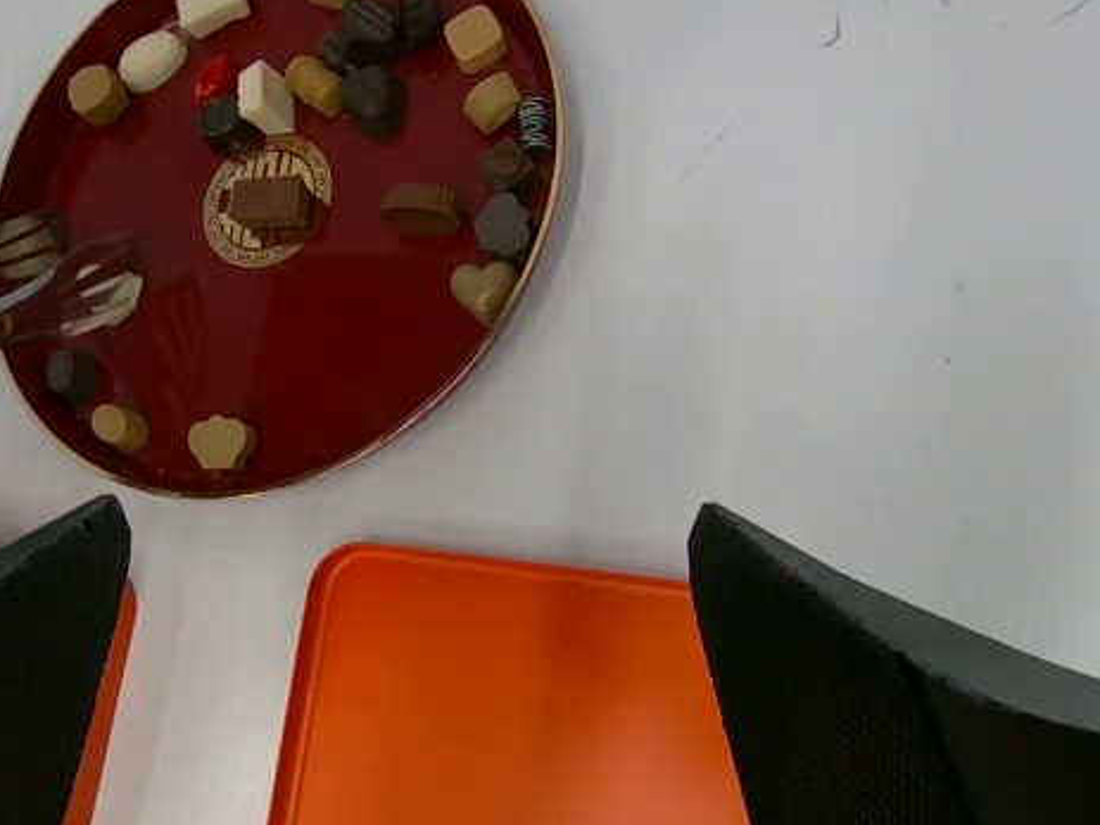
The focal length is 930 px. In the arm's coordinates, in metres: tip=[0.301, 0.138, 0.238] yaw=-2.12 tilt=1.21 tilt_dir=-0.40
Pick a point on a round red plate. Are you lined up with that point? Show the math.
Round red plate: at (326, 345)
Spot straight below the gripper: (624, 628)
Error right in the picture ~ -0.124 m
Error up in the picture ~ 0.126 m
Picture right, in the arm's axes = (cos(yaw), sin(yaw)) = (cos(-2.12), sin(-2.12)) = (-0.522, -0.853)
Picture up, in the arm's axes = (-sin(yaw), cos(yaw)) = (0.853, -0.522)
Move = error right * picture right + error up * picture up = -0.124 * (-0.522, -0.853) + 0.126 * (0.853, -0.522) = (0.172, 0.040) m
New position = tip + move = (0.301, 0.138) + (0.172, 0.040) = (0.473, 0.178) m
Distance to move = sqrt(0.172**2 + 0.040**2) = 0.177 m
Lined up (within 0.02 m)? 0.177 >= 0.02, so no
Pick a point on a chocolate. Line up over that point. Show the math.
Chocolate: at (374, 91)
Spot straight below the gripper: (624, 628)
Error right in the picture ~ -0.095 m
Error up in the picture ~ 0.240 m
Picture right, in the arm's axes = (cos(yaw), sin(yaw)) = (cos(-2.12), sin(-2.12)) = (-0.522, -0.853)
Picture up, in the arm's axes = (-sin(yaw), cos(yaw)) = (0.853, -0.522)
Move = error right * picture right + error up * picture up = -0.095 * (-0.522, -0.853) + 0.240 * (0.853, -0.522) = (0.254, -0.044) m
New position = tip + move = (0.301, 0.138) + (0.254, -0.044) = (0.555, 0.094) m
Distance to move = sqrt(0.254**2 + (-0.044)**2) = 0.258 m
Lined up to begin with (within 0.02 m)? 0.258 >= 0.02, so no
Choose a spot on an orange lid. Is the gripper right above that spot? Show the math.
Orange lid: at (509, 804)
Spot straight below the gripper: (624, 628)
Error right in the picture ~ -0.046 m
Error up in the picture ~ -0.063 m
Picture right, in the arm's axes = (cos(yaw), sin(yaw)) = (cos(-2.12), sin(-2.12)) = (-0.522, -0.853)
Picture up, in the arm's axes = (-sin(yaw), cos(yaw)) = (0.853, -0.522)
Move = error right * picture right + error up * picture up = -0.046 * (-0.522, -0.853) + (-0.063) * (0.853, -0.522) = (-0.030, 0.072) m
New position = tip + move = (0.301, 0.138) + (-0.030, 0.072) = (0.271, 0.210) m
Distance to move = sqrt((-0.030)**2 + 0.072**2) = 0.078 m
Lined up (within 0.02 m)? 0.078 >= 0.02, so no
